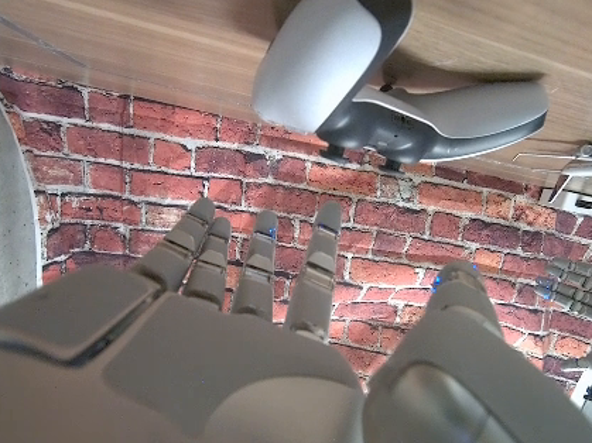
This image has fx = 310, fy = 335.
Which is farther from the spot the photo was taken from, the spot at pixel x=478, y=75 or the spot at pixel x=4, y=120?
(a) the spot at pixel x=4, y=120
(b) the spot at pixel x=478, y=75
a
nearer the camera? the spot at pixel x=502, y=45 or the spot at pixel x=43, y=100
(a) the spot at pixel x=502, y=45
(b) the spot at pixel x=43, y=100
a
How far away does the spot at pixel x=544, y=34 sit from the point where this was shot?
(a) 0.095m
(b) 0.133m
b
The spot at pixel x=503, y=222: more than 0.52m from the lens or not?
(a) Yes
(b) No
a
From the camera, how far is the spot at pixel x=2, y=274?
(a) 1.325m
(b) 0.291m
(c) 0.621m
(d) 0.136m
c
